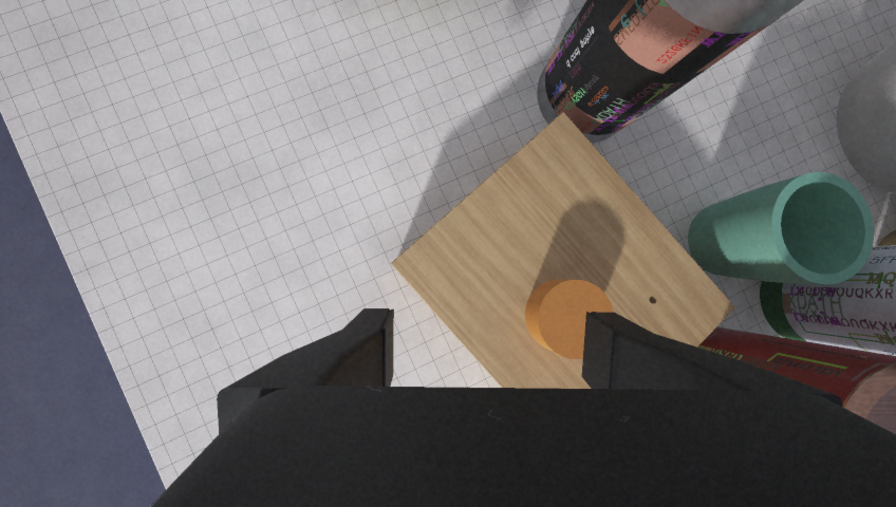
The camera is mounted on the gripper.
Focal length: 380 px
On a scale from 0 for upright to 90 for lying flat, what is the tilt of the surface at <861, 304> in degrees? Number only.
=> 0
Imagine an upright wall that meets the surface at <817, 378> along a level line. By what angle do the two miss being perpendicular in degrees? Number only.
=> 90
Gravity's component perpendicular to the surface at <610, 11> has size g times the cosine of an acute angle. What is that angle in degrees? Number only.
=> 90
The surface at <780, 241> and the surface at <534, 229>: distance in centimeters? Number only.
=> 12
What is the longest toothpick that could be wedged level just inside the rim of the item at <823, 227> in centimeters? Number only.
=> 5
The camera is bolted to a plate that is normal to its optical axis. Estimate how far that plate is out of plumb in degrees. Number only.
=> 84
